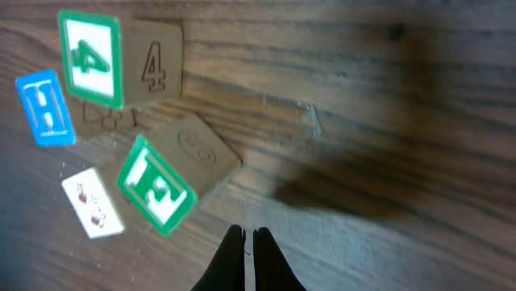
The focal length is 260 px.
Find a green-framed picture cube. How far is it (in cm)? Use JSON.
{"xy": [122, 52], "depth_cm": 8.3}
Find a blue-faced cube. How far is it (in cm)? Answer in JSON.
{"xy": [67, 120], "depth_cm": 10.4}
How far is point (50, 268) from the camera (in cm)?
23.3
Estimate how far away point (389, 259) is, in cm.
9.6
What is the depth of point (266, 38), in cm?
9.2
